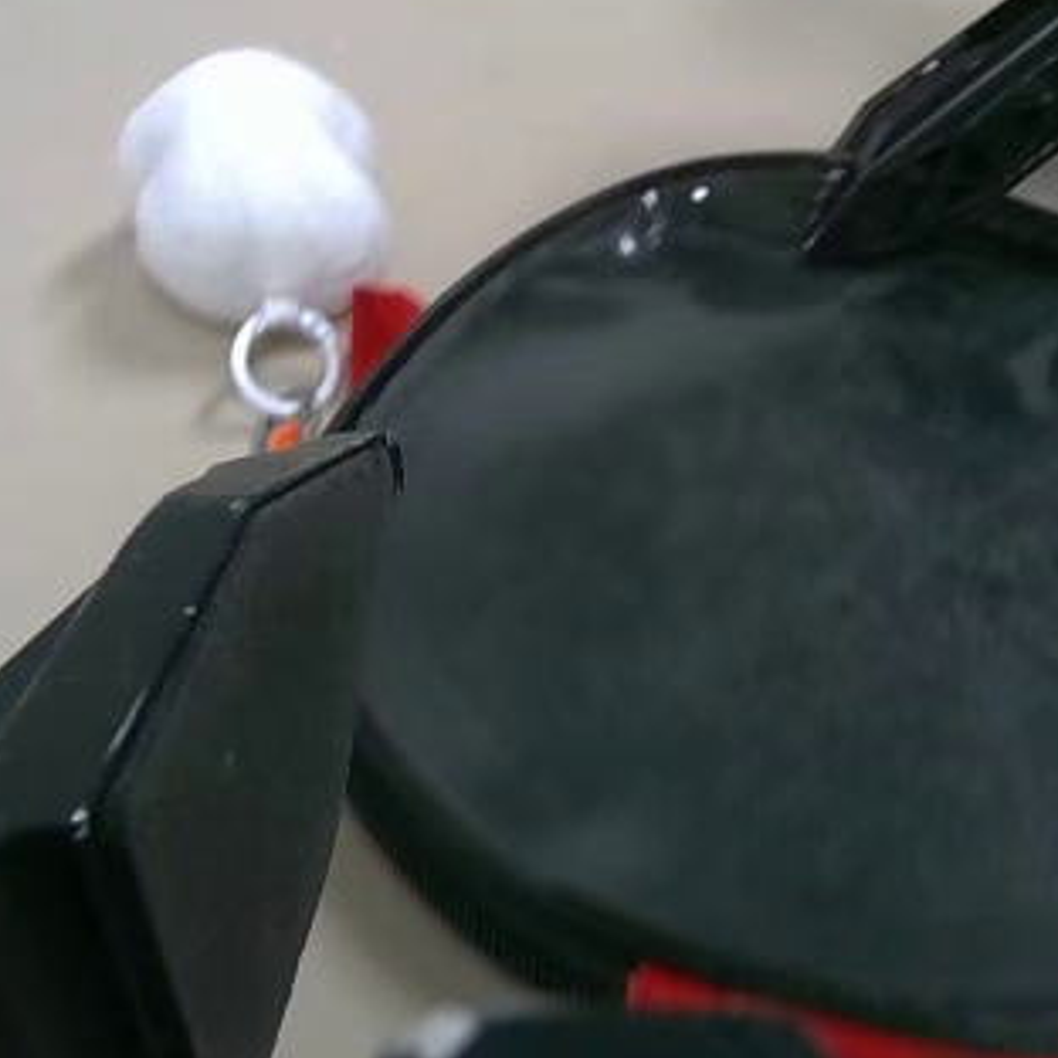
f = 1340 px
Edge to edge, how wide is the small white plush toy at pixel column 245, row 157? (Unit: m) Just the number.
0.047
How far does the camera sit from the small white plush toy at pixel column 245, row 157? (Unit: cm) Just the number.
26.6
